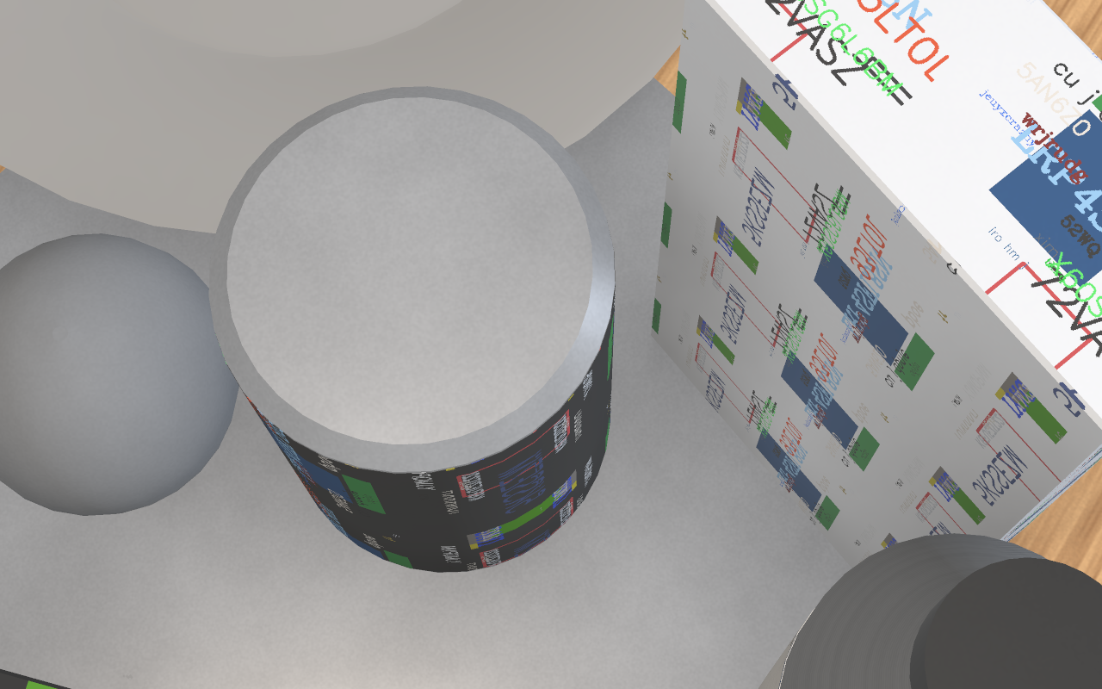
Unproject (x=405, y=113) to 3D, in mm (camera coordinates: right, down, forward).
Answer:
(-27, -43, 357)

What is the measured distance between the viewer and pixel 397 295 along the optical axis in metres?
0.347

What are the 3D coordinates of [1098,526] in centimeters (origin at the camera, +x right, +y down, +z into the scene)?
(12.6, 4.2, 44.5)

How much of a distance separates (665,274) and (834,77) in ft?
0.433

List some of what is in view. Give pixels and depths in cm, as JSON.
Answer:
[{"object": "can", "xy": [424, 322], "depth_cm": 34.5}]

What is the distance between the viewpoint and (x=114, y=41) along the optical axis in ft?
1.561

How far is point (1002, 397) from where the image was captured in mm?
289

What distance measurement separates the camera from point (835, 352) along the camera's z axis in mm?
344

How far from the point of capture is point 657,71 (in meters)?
0.460

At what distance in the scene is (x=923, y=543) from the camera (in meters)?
0.319

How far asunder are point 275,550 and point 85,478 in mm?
57

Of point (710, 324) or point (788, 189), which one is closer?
point (788, 189)

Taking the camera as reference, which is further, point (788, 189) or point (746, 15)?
point (788, 189)

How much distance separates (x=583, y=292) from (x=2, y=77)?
0.191 meters

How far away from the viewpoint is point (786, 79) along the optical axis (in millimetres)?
280

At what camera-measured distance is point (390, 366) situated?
0.343 meters

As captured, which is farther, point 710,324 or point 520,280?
point 710,324

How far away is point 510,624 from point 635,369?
0.219 ft
